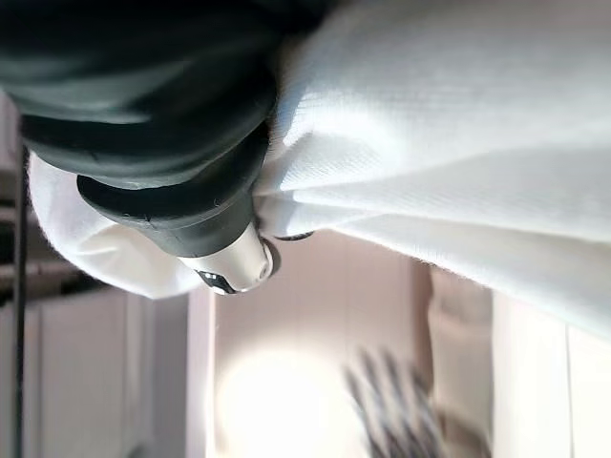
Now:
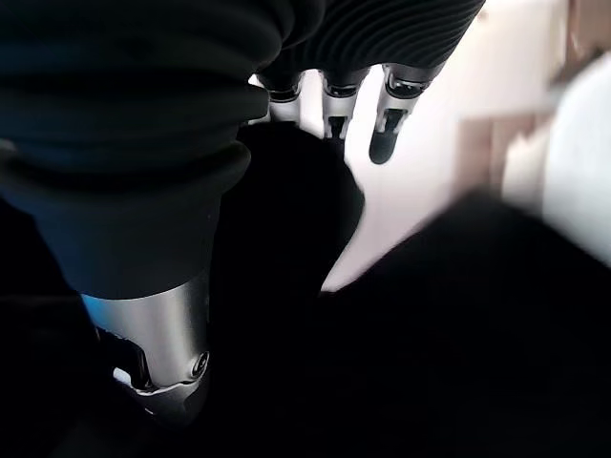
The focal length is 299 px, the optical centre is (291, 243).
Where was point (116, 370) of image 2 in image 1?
on the gripper
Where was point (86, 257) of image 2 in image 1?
on the gripper
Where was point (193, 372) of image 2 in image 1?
on the gripper
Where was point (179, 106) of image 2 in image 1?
on the gripper
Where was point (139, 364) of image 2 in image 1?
on the gripper
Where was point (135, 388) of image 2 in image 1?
on the gripper
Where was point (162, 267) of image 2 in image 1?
on the gripper
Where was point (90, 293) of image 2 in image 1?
on the gripper
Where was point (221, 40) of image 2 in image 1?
on the gripper
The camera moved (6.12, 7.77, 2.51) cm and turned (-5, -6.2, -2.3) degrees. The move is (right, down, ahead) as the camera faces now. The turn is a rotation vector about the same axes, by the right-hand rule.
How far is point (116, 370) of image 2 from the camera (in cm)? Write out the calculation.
In image 1: it moves with the camera, so can't triangulate
Depth by eye ≈ 7.0 cm
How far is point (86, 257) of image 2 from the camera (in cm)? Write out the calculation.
In image 1: it moves with the camera, so can't triangulate
Depth by eye ≈ 6.0 cm
